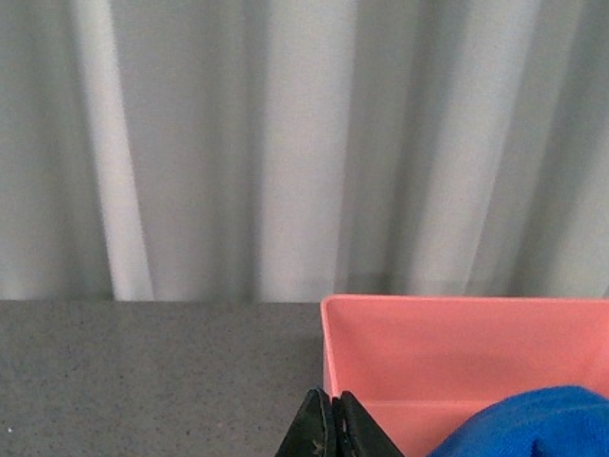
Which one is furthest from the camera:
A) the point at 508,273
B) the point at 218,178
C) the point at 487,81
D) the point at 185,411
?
the point at 508,273

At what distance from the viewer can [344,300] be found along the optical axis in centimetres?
44.3

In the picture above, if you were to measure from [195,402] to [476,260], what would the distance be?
0.325 meters

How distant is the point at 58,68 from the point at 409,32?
1.063 ft

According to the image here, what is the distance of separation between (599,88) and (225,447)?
0.467 metres

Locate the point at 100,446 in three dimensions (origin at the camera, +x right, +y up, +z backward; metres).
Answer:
(-0.160, -0.170, -0.427)

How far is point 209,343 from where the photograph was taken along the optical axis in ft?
1.812

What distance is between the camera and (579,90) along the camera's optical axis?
572mm

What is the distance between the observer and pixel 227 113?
56.0cm

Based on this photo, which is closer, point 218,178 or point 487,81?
point 487,81

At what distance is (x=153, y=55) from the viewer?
0.499 m

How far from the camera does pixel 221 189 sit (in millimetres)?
596

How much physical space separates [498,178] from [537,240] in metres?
0.124

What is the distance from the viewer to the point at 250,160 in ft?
1.914

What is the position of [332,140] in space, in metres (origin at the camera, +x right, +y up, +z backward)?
(0.025, 0.081, -0.549)

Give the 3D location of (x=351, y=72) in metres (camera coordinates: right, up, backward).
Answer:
(0.040, 0.136, -0.521)

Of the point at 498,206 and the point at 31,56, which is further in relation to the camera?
the point at 498,206

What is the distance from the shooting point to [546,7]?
1.648 ft

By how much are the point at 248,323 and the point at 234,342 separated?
1.36 inches

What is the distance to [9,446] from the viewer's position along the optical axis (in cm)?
42.1

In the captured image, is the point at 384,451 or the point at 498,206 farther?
the point at 498,206

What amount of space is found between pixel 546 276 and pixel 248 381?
14.30 inches

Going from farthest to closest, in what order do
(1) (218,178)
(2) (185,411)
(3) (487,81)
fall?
(1) (218,178) → (3) (487,81) → (2) (185,411)
